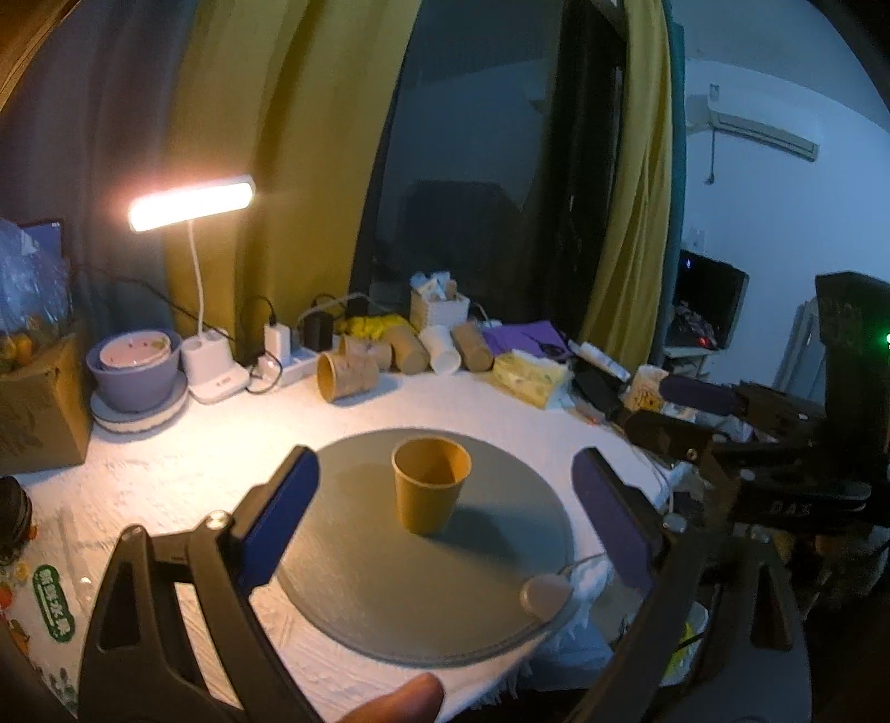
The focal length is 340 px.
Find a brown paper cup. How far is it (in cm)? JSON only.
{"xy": [341, 377], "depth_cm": 47.7}
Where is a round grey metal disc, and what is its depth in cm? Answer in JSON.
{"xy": [390, 593], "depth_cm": 23.4}
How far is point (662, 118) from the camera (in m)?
0.877
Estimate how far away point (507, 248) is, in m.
1.107
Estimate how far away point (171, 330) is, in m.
0.419
